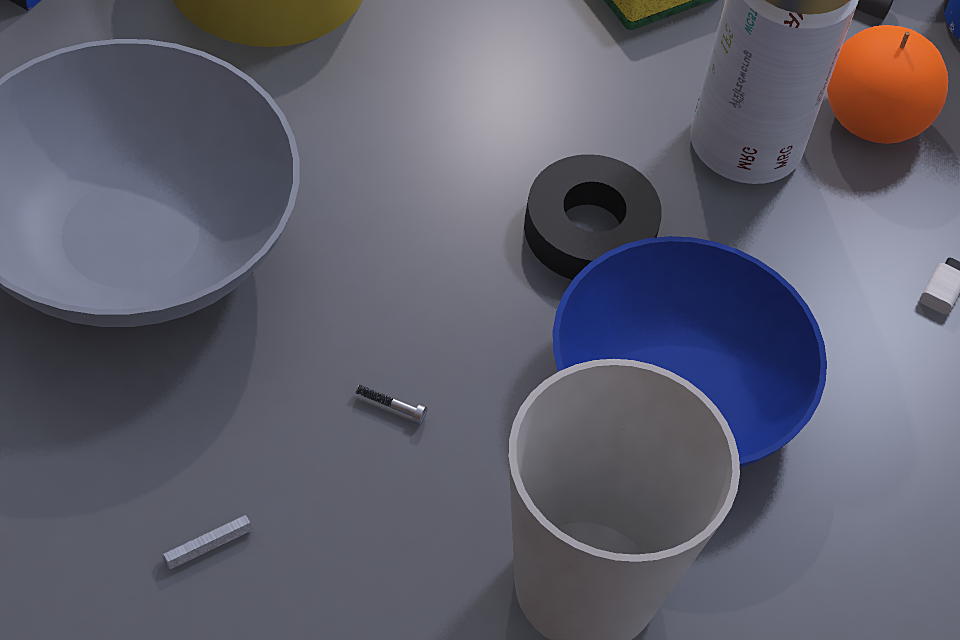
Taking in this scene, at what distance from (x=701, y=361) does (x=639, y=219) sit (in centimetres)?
8.0

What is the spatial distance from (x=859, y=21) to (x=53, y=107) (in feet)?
1.47

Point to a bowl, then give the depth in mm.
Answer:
[702,332], 881 mm

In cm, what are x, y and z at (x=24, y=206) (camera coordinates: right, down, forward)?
(-22.3, -5.6, 88.2)

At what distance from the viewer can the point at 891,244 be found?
3.042 ft

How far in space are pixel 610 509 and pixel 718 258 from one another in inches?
5.71

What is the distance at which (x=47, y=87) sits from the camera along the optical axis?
88.9 centimetres

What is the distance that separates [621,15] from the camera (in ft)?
3.27

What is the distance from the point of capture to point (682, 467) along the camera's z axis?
29.83 inches

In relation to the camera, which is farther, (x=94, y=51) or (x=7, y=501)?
(x=94, y=51)

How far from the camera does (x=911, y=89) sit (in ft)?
3.02

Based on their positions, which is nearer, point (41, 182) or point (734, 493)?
point (734, 493)

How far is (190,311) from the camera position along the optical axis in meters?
0.82

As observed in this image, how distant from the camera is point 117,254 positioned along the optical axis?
87.9 cm

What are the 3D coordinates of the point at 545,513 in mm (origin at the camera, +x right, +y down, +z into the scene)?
(29, 86, 798)

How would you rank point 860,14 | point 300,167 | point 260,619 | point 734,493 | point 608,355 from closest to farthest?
1. point 734,493
2. point 260,619
3. point 608,355
4. point 300,167
5. point 860,14

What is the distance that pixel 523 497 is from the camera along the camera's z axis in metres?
0.70

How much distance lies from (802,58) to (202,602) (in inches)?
14.81
